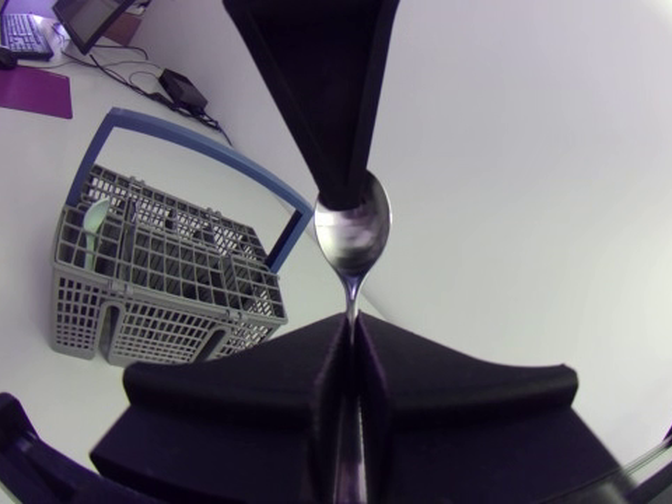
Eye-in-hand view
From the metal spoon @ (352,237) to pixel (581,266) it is 68.5 cm.
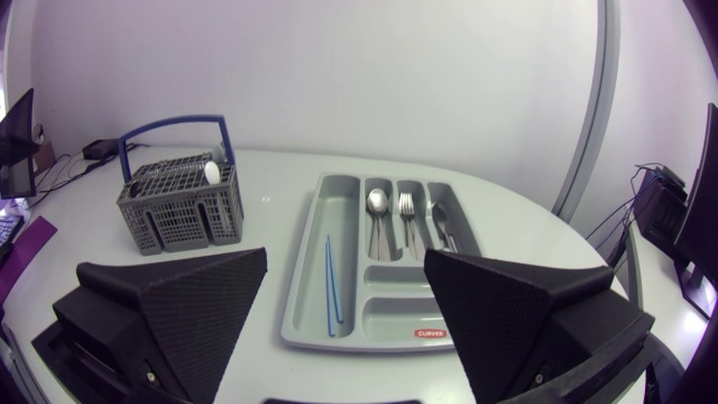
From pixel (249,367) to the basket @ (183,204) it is 25.8 cm.
